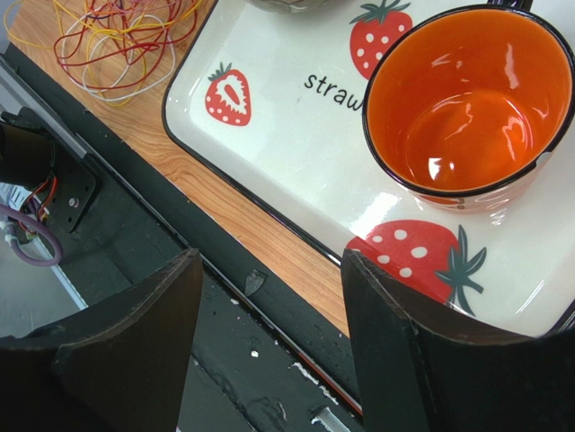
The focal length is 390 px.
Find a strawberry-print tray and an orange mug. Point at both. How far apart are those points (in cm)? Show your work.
Strawberry-print tray: pixel (261, 112), depth ≈ 32.8 cm
Orange mug: pixel (474, 85), depth ≈ 23.5 cm
Difference in the image plane ≈ 13.3 cm
Depth difference = 32.8 − 23.5 = 9.3 cm
Straight-line distance = √(difference in the image plane² + depth difference²) = √(13.3² + 9.3²) = 16.2 cm
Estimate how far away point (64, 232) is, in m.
0.43
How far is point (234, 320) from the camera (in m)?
0.32
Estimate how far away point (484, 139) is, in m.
0.24
